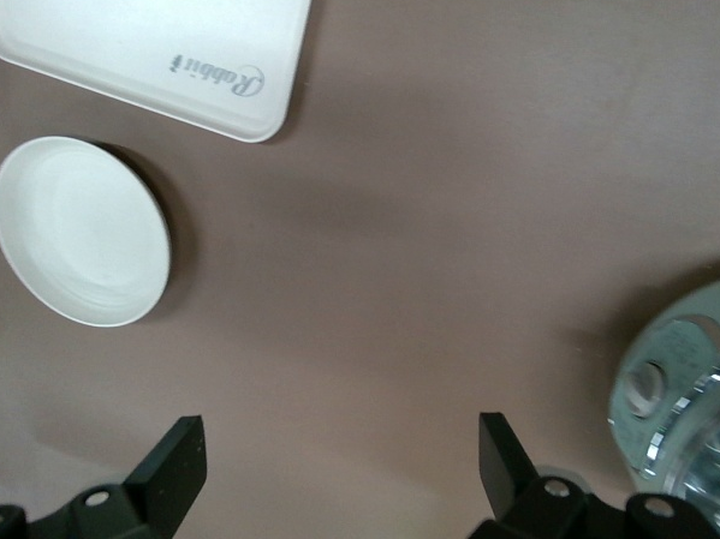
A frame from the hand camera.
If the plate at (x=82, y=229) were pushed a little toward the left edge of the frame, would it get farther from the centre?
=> yes
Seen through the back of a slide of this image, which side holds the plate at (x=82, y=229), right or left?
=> right
